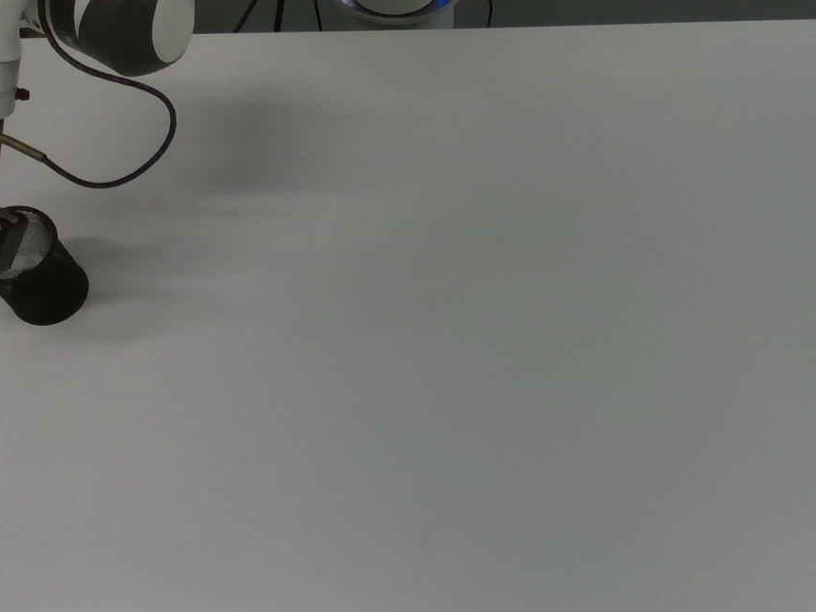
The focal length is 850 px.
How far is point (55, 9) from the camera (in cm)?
65.6
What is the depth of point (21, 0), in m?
0.622
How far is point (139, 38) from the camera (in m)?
0.659
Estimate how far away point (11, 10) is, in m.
0.618
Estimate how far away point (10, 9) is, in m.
0.616
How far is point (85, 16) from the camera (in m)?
0.652
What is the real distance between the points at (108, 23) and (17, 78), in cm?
8.6
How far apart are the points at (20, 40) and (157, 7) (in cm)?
10.6
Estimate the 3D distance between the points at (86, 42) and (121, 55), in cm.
3.1
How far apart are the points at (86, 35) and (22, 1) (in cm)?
5.1
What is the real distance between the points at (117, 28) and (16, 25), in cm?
7.1
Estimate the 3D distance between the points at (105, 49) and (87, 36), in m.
0.016
